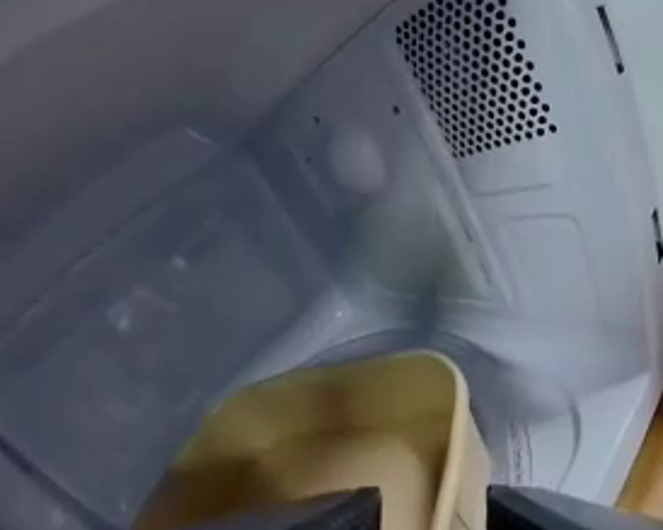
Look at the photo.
> From where this photo was taken, how far away is the container at (330, 424)?
151 millimeters
> Would you say point (594, 173) is behind point (369, 436), depth-wise, from the camera's view?
No
> What's the distance to point (548, 349) from the camera position?
154 millimeters
> Tell which is farther away: point (402, 49) or point (557, 110).
Point (402, 49)
